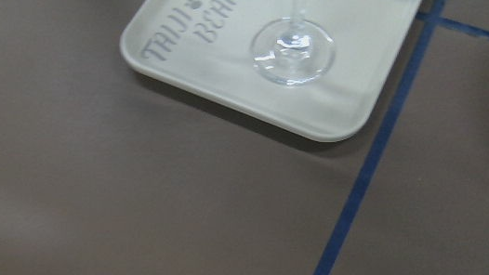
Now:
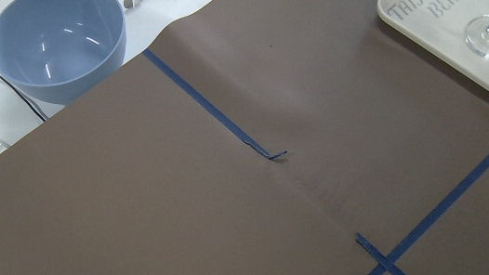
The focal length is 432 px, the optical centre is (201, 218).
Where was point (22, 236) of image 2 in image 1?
out of view
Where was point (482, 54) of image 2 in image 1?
[282, 81]
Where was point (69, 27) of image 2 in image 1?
out of view
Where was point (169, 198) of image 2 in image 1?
out of view
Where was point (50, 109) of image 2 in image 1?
out of view
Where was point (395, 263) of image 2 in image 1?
out of view
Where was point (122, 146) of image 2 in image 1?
out of view
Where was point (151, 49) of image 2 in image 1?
out of view
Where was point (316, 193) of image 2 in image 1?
out of view
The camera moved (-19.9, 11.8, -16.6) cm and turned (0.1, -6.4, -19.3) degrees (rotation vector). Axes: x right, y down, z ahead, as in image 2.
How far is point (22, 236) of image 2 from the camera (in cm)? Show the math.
Match in image 1: out of view, so can't triangulate
Depth by eye ≈ 48.4 cm
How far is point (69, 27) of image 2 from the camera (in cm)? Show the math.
Match in image 1: out of view, so can't triangulate
Depth by eye ≈ 65.6 cm
